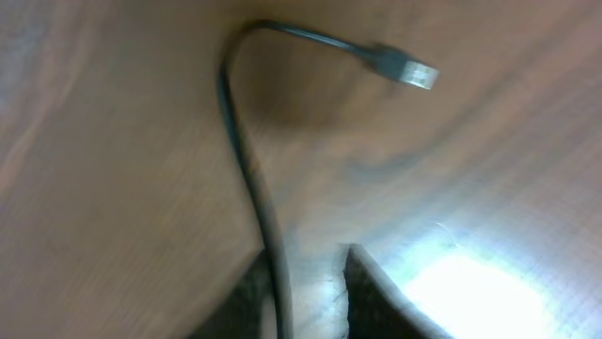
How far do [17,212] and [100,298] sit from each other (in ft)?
0.307

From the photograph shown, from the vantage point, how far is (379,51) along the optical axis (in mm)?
177

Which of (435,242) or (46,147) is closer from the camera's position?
(435,242)

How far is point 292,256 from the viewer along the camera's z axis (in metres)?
0.200

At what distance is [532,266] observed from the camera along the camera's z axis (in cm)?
17.5

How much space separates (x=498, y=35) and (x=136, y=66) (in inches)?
8.71

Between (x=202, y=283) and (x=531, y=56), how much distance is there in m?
0.245

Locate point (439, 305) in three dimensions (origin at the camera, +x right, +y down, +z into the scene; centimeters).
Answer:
(8.7, 8.4, 18.6)

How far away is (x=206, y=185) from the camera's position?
8.06 inches

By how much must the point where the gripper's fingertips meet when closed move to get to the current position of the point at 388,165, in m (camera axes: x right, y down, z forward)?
(0.054, -0.037, 0.088)

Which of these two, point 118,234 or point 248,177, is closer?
point 248,177

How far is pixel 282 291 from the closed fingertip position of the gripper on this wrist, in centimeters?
11.9

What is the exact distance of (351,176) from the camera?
187mm

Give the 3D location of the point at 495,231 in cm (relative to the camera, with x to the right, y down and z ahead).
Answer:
(11.5, 3.7, 17.6)

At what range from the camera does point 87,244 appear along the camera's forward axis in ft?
0.744

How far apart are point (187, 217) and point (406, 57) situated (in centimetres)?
17.3

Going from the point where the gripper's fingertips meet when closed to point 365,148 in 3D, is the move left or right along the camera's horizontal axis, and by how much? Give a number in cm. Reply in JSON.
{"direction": "right", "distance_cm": 4.1}

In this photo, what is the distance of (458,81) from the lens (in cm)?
17.1

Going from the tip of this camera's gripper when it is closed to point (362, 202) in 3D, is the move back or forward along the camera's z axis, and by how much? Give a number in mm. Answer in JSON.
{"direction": "forward", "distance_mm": 93}

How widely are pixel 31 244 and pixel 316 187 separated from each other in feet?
0.749

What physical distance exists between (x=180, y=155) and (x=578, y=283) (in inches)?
9.93

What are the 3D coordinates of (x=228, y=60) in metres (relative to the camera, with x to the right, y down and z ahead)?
(-0.044, -0.068, 0.193)

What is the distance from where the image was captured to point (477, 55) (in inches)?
6.61

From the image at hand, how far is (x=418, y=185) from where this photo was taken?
0.181m

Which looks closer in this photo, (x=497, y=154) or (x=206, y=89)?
(x=497, y=154)
